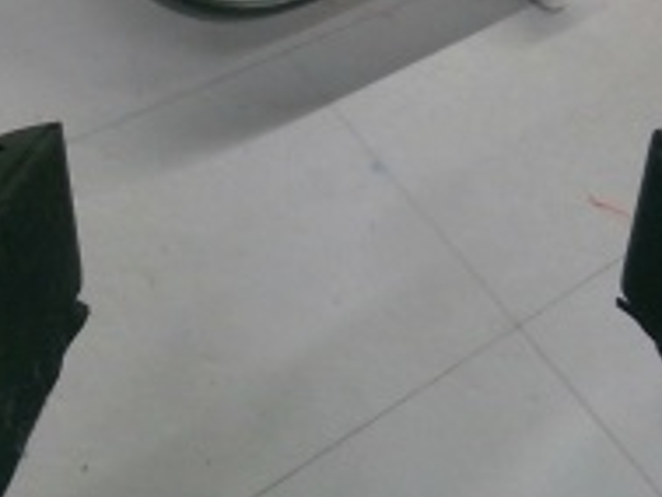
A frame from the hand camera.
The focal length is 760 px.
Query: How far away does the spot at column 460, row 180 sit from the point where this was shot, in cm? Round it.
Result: 18
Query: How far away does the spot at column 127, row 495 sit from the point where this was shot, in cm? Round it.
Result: 14
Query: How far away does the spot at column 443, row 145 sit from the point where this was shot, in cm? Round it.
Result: 19
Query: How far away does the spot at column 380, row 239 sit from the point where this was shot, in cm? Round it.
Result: 17
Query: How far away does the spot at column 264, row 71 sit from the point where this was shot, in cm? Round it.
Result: 20
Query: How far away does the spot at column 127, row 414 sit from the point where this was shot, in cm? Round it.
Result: 14
